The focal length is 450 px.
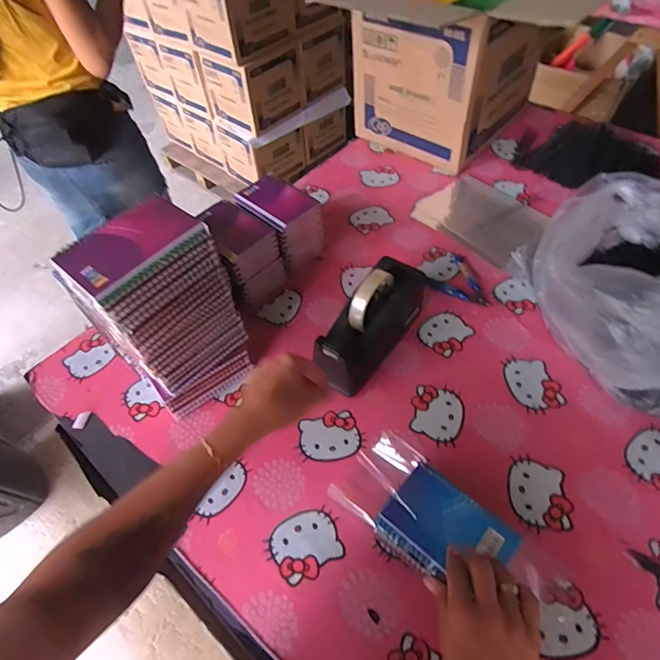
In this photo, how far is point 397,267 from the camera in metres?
0.686

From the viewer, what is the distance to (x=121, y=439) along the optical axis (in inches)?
26.38

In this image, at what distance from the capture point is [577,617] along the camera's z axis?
1.581ft

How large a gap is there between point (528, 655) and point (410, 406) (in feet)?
1.048

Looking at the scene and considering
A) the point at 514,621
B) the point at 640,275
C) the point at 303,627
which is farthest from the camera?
the point at 640,275

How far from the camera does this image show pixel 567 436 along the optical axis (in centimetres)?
60.5

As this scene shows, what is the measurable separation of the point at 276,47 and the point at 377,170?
137.0 cm

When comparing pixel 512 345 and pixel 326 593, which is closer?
pixel 326 593

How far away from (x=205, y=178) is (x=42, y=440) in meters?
1.666

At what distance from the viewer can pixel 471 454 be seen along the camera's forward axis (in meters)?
0.600

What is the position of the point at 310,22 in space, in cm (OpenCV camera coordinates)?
(-8.8, -137.2, 199.8)

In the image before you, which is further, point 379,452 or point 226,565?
point 379,452

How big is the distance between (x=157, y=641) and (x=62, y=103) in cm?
147.7

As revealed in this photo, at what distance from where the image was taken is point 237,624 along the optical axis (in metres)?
0.505

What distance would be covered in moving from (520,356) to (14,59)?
1300 millimetres

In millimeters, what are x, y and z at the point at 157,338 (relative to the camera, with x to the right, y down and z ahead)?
(-198, 10, 514)

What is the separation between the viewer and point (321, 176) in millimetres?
1023

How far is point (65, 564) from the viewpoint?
13.98 inches

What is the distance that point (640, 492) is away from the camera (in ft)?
1.830

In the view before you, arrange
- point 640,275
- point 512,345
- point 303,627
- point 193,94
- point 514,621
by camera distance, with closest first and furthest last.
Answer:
point 514,621 → point 303,627 → point 640,275 → point 512,345 → point 193,94

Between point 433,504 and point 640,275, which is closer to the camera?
point 433,504

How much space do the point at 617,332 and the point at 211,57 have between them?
2085mm

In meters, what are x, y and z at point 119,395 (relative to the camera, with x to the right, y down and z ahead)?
(-0.326, 0.102, 0.694)
